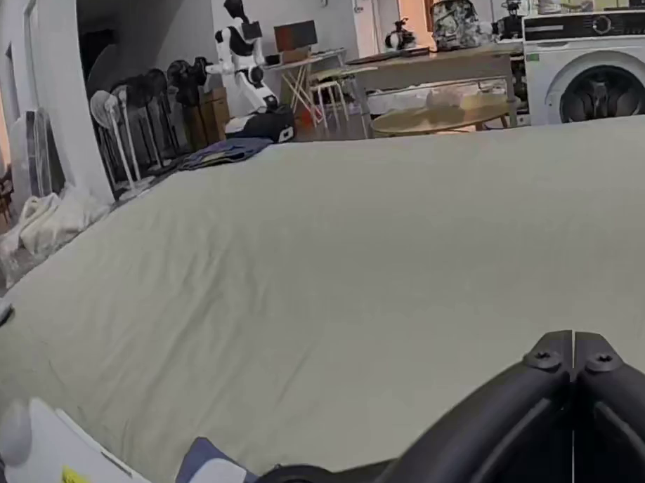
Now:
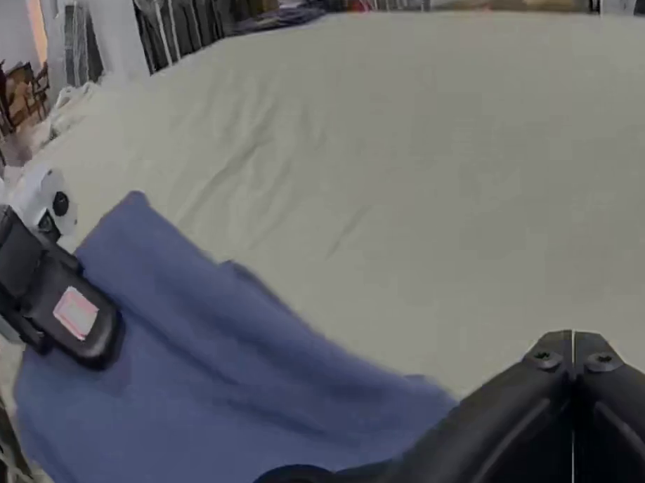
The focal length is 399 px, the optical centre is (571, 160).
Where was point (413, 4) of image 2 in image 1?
[358, 115]
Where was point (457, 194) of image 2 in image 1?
[372, 348]
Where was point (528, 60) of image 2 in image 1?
[442, 197]
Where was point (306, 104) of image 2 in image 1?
[252, 258]
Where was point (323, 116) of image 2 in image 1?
[266, 271]
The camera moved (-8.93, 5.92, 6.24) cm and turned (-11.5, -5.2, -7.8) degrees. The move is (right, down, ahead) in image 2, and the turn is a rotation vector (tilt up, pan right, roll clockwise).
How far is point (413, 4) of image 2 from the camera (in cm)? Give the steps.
In image 1: (358, 115)
Lens distortion: too large to triangulate
Estimated depth ≈ 426.5 cm
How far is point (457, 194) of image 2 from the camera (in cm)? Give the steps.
In image 1: (372, 348)
Lens distortion: too large to triangulate
Estimated depth ≈ 31.7 cm
